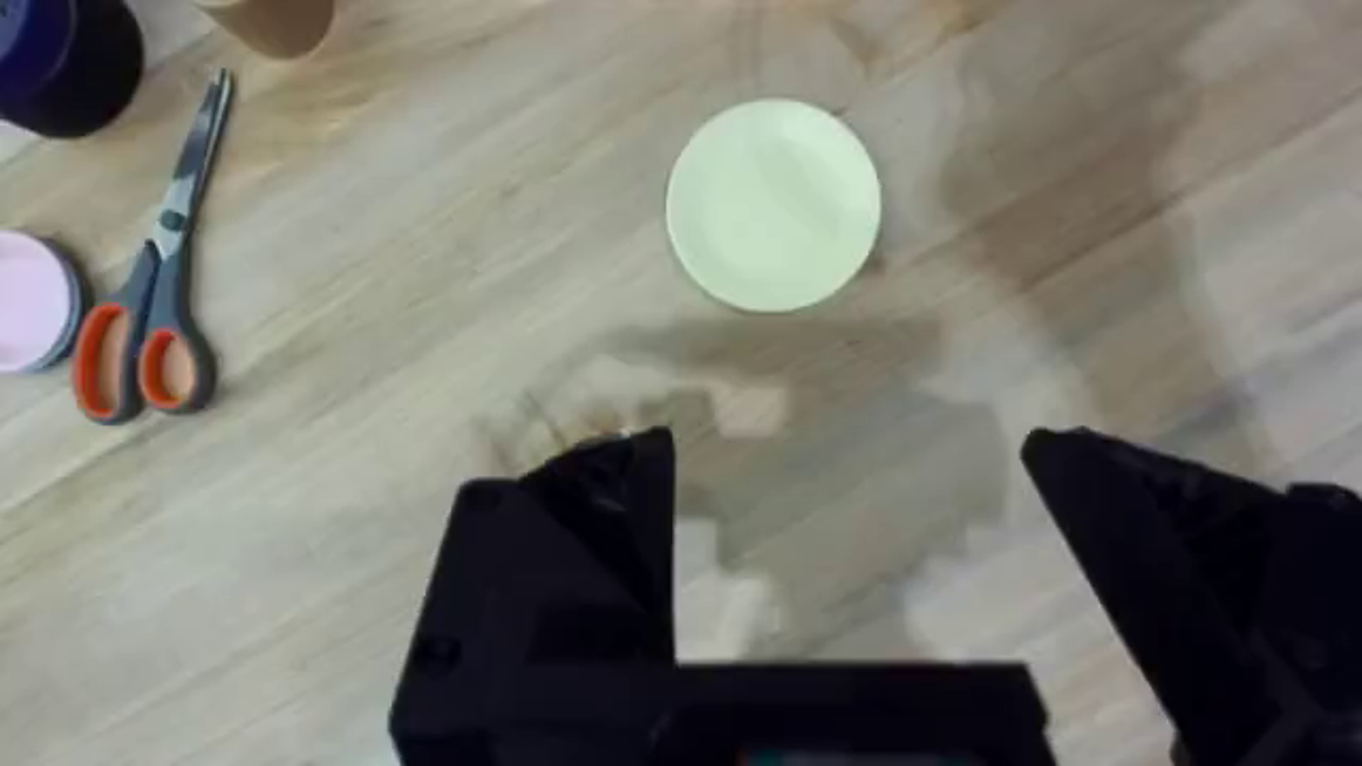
range to the cream plate - 16.5 inches
the cream plate width - 4.6 inches
